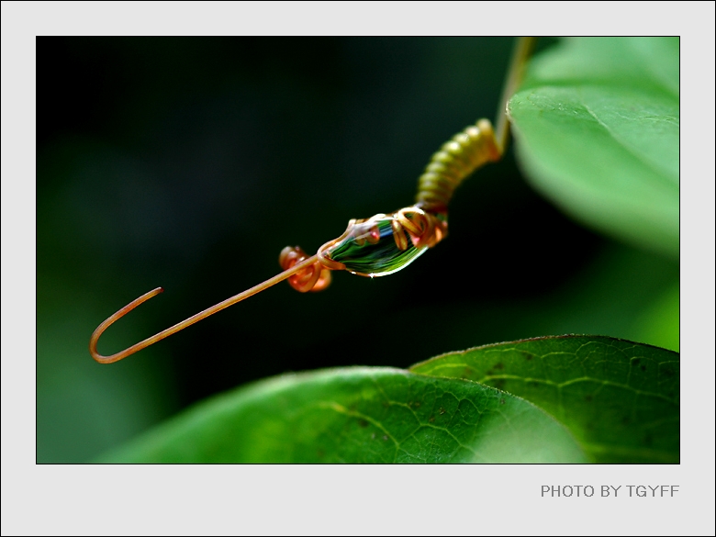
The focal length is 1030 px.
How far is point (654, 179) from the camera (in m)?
0.095
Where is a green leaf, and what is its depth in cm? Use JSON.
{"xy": [360, 422], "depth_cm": 11.2}
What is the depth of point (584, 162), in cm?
9.9
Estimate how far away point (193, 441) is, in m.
0.132
